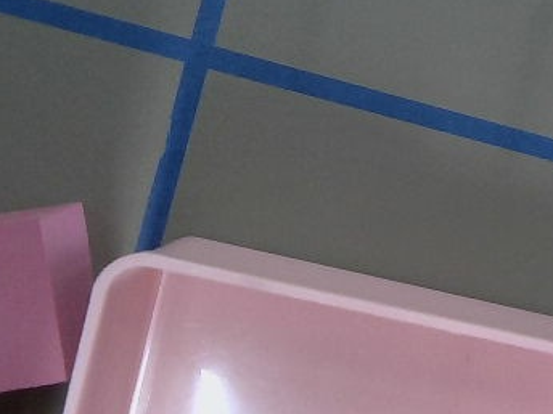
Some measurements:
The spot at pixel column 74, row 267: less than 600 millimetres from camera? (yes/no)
yes

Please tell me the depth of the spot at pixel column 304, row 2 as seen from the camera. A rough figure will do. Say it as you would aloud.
three hundred eighteen millimetres

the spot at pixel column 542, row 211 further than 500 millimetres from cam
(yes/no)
no

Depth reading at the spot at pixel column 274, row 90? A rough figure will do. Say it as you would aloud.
three hundred twenty-two millimetres

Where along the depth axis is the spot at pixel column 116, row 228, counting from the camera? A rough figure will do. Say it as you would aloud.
three hundred twenty-seven millimetres

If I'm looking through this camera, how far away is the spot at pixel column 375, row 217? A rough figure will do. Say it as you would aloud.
three hundred twenty-nine millimetres

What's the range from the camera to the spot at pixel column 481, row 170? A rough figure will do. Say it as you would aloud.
three hundred twenty-seven millimetres

